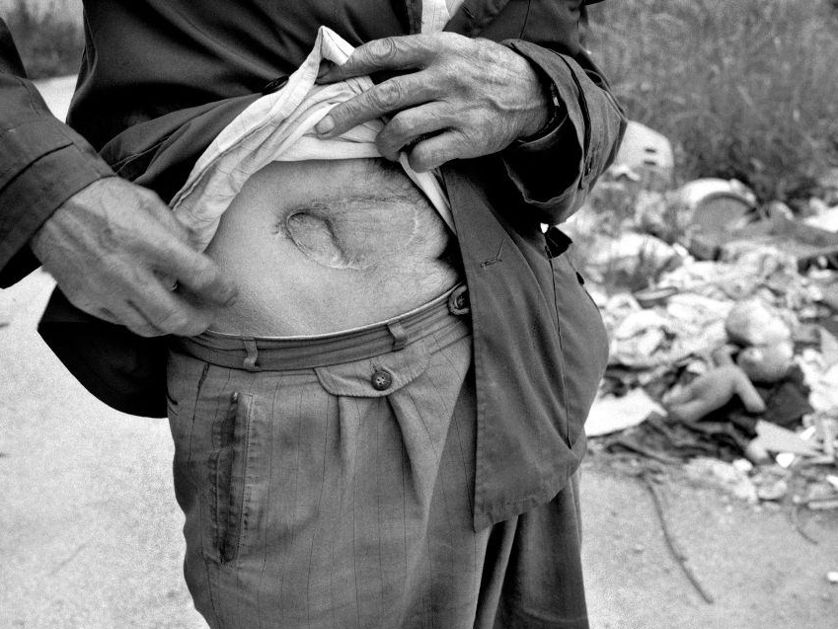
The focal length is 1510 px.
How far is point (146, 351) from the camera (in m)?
1.33
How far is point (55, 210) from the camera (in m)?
1.16
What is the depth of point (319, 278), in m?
1.26
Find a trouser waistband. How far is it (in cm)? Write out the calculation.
Pixel: (327, 343)
Endpoints: (176, 349), (467, 312)
Apparent span = sqrt((467 - 176)**2 + (349 - 312)**2) = 293 px
Physical span ~ 24.8 cm
Distance from the camera = focal length * physical span / apparent span = 1510 * 24.8 / 293 = 127.8 cm
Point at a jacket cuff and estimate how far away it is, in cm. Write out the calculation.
Pixel: (569, 140)
Endpoints: (557, 221), (572, 59)
Apparent span = sqrt((572 - 557)**2 + (221 - 59)**2) = 163 px
Physical span ~ 14.2 cm
Distance from the camera = focal length * physical span / apparent span = 1510 * 14.2 / 163 = 131.5 cm
